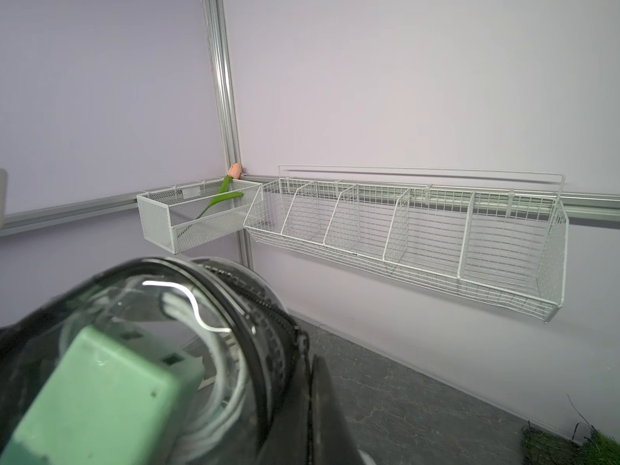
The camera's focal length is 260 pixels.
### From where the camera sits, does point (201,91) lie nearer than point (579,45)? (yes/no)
no

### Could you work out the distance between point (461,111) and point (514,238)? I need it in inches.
roughly 8.6 in

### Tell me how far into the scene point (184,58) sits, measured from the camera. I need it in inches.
roughly 25.8 in

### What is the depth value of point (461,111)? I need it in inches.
roughly 17.0 in

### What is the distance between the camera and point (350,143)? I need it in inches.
roughly 22.3 in

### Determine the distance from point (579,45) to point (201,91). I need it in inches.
roughly 29.9 in

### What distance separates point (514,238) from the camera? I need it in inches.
roughly 17.6 in

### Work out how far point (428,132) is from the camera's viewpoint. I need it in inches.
roughly 18.5 in

